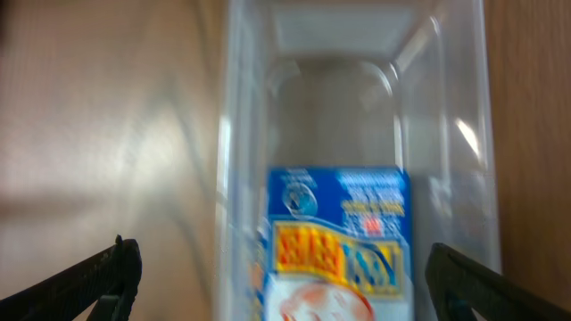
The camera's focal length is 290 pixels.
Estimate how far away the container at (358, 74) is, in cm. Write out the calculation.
Physical span ≈ 22.8 cm
Opposite edges: (219, 160), (492, 160)
Apparent span = 492 - 219 = 273 px
Distance from the camera = focal length · physical span / apparent span = 290 · 22.8 / 273 = 24.2 cm
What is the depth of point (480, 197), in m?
0.234
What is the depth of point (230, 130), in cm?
24.9
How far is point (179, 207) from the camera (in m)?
0.244
